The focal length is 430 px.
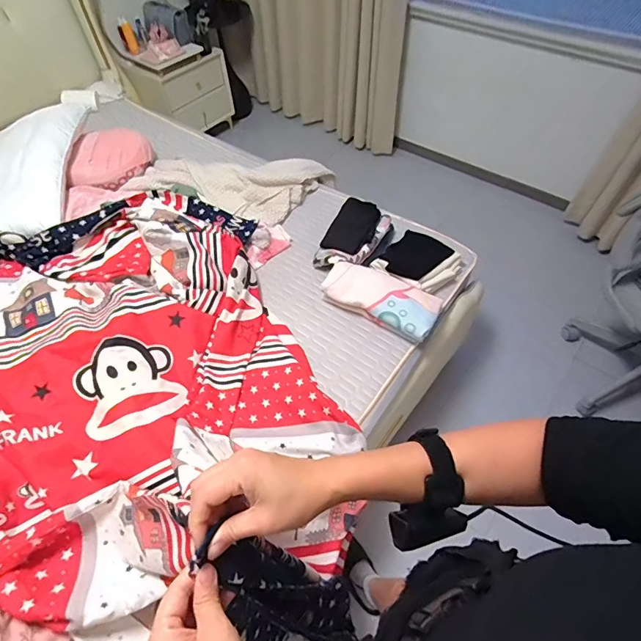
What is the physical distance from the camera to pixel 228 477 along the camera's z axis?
34.2 centimetres

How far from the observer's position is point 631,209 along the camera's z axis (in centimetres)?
110.9

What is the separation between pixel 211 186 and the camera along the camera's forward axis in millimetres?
1473

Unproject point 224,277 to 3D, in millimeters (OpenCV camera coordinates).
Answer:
(-269, -120, 1199)

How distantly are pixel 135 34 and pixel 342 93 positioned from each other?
1.04 meters

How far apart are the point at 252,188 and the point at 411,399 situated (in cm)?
86.9

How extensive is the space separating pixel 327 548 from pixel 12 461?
0.69 metres

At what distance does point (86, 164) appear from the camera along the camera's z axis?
1459 millimetres

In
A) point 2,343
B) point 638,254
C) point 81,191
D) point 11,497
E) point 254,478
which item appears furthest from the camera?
point 81,191

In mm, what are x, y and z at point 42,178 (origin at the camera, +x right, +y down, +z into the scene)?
(-864, -442, 1329)

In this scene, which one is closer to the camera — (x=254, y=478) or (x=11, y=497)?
(x=254, y=478)

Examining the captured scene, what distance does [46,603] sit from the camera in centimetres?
72.0

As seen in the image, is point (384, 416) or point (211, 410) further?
point (384, 416)

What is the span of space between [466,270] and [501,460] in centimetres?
99.7

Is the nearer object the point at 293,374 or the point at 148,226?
the point at 293,374

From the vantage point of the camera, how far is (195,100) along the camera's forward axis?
7.329 feet

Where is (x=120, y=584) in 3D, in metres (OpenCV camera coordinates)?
(-0.354, 0.469, 0.758)

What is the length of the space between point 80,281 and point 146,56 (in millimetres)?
1455

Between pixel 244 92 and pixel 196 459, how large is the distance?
2409mm

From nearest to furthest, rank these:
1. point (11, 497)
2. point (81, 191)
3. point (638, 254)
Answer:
point (11, 497) < point (638, 254) < point (81, 191)

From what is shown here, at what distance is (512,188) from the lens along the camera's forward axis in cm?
219.5

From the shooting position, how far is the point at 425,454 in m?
0.38

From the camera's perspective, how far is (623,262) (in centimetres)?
125.7
